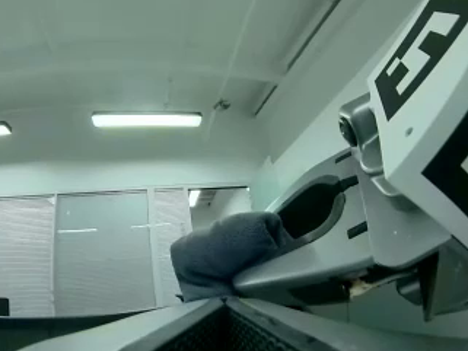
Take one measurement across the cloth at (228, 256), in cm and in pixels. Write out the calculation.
Actual span ≈ 8.7 cm
Opposite edges: (176, 279), (286, 231)
Span in pixels = √((286 - 176)² + (279 - 231)²) = 120 px
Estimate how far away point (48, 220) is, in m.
2.25
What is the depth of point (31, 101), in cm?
238.9
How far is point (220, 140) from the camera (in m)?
3.31
